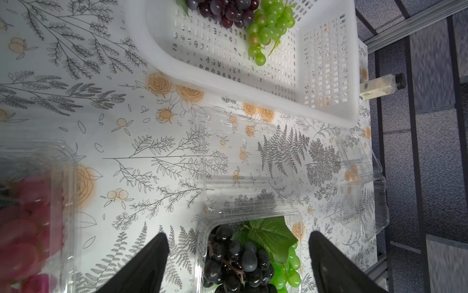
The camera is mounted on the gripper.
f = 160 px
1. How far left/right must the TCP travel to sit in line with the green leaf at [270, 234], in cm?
4.9 cm to the right
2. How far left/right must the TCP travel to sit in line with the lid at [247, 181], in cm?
2.0 cm to the right
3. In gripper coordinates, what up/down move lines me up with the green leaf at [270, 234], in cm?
12.5 cm down
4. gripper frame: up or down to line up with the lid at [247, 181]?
down
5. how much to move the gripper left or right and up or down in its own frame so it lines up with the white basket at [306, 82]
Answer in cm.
15.2 cm to the right; 4.0 cm up
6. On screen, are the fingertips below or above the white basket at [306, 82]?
below
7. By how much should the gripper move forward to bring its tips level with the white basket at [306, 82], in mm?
~313 mm
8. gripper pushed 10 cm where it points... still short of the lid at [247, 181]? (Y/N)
Y
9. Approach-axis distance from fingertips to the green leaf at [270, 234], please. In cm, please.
~9.4 cm
